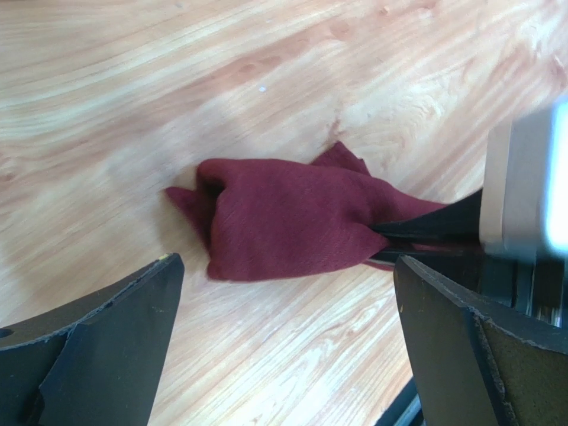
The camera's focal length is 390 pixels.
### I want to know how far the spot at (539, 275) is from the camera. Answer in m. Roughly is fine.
about 0.15 meters

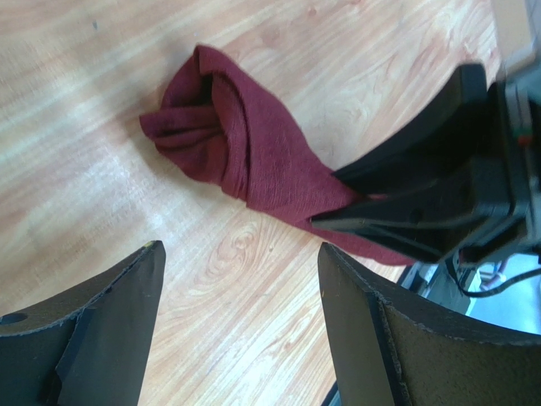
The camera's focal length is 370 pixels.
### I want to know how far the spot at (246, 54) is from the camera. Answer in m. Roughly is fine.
about 0.23 meters

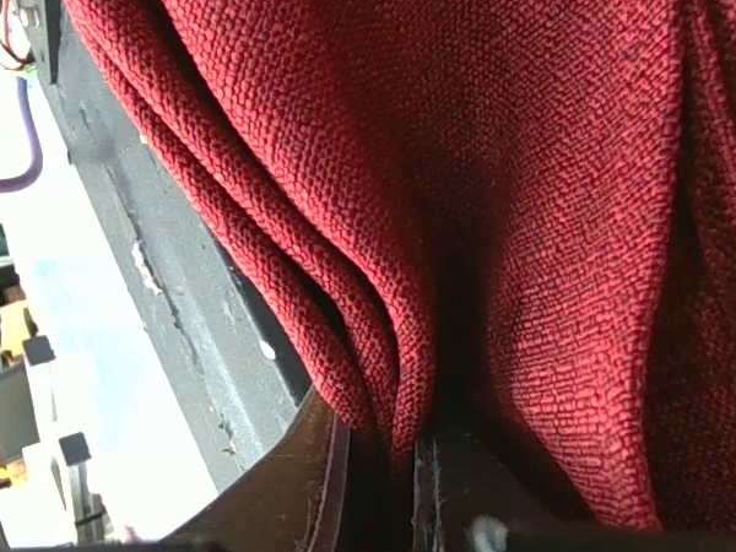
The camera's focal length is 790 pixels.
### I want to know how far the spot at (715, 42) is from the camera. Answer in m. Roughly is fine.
about 0.08 meters

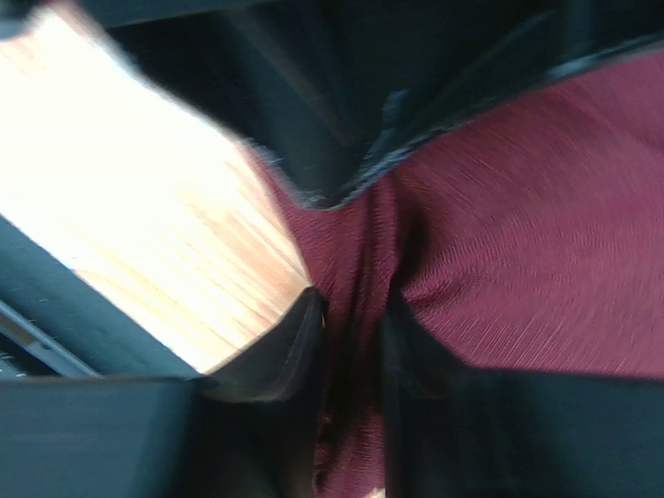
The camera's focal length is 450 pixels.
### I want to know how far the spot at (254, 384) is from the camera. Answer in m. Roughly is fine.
about 0.07 meters

